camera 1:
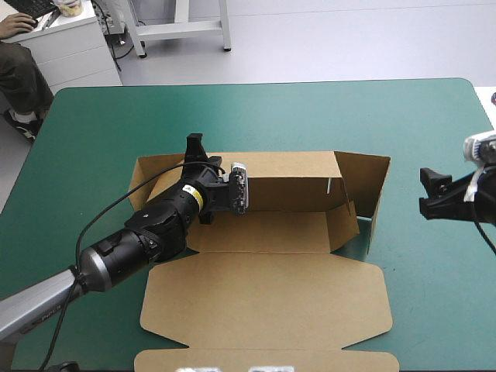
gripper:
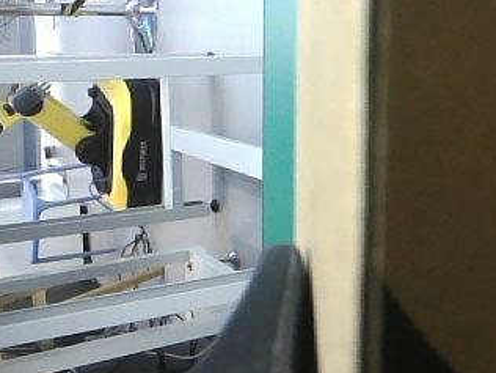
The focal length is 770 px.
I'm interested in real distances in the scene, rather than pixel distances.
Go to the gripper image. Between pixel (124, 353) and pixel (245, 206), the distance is 0.80 m.
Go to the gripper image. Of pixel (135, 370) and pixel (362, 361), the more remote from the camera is pixel (135, 370).
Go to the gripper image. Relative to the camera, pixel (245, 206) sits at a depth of 2.65 m.
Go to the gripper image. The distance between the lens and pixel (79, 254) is 3.36 m.
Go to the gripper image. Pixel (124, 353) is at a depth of 1.97 m.
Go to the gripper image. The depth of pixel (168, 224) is 3.25 m.
